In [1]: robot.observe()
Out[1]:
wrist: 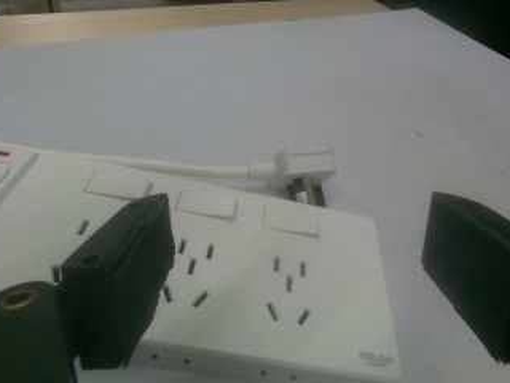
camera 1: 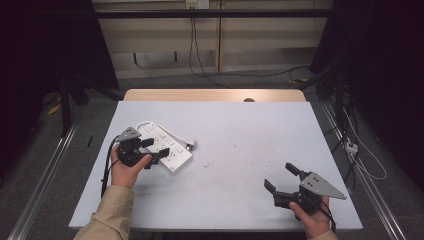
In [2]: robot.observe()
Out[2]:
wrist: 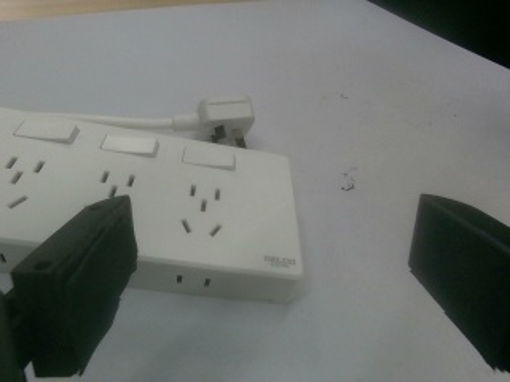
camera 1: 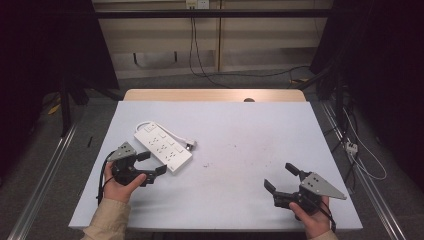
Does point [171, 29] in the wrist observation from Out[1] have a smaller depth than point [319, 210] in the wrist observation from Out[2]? No.
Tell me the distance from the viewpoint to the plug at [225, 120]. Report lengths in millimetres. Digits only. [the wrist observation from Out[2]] 220
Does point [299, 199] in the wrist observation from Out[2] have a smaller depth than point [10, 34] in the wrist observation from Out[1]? Yes.
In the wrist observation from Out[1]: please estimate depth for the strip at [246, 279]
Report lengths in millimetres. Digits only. 154
